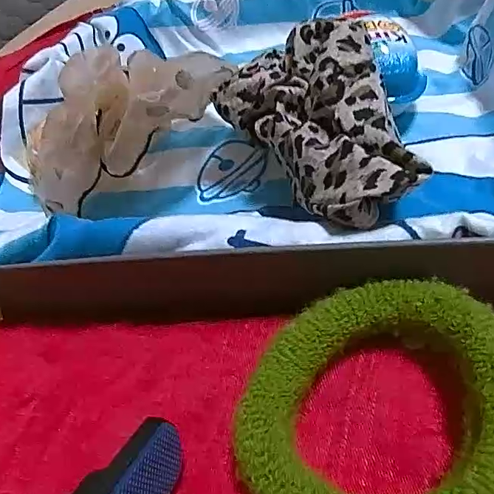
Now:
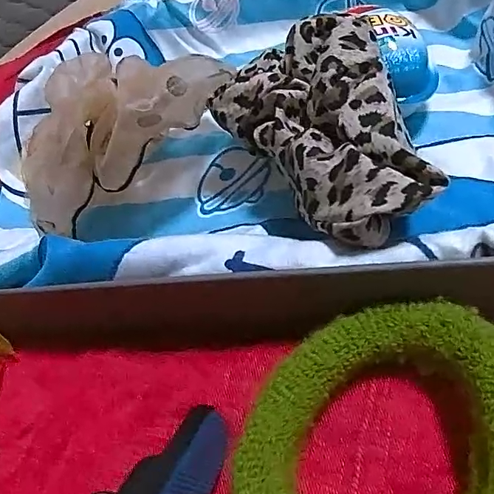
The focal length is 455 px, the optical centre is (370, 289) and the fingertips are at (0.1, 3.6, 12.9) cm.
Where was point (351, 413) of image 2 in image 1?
[340, 381]
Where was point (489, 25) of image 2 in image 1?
[476, 33]
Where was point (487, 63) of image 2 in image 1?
[473, 69]
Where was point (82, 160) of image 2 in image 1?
[91, 146]
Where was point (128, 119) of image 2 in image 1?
[138, 109]
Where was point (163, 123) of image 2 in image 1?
[169, 114]
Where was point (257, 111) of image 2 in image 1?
[258, 105]
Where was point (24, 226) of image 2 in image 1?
[28, 209]
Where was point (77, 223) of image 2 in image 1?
[83, 205]
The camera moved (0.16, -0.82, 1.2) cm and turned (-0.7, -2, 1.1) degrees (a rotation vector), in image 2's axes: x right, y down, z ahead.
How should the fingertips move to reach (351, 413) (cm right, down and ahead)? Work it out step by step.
Same point in image 1: (340, 381)
Lens distortion: small
With the camera's turn undone = (340, 381) rotated by (0.7, 2, -1.1) degrees = (358, 375)
Parallax in y = 375 − 413 = -38 px
Pixels from centre = 375 − 289 = 86 px
Depth = (focal length × move down − pixels from centre × move ahead) / parallax = (455 × (-0.82) − 86 × 1.2) / (-38) = (-373.1 − 103.2) / (-38) = -476.3 / (-38) = 12.5 cm
Right of the camera = (x − centre x) × depth / focal length = (351 − 370) × 12.5 / 455 = -0.5 cm
Down from the camera = (y − centre y) × depth / focal length = (413 − 289) × 12.5 / 455 = 3.4 cm
Offset = (right, down, depth) − fingertips = (-0.5, 3.4, 12.5) − (0.1, 3.6, 12.9) = (-0.6, -0.2, -0.4) cm
Between the fingers? yes
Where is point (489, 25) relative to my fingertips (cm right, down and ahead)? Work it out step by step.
Same point in image 1: (476, 33)
Lens distortion: too large to triangulate
Depth ≈ 19.3 cm
Right of the camera ≈ 6.0 cm
Down from the camera ≈ -13.2 cm
Offset = (right, down, depth) − fingertips = (6.0, -13.2, 19.3) − (0.1, 3.6, 12.9) = (5.9, -16.8, 6.4) cm
Between the fingers? no
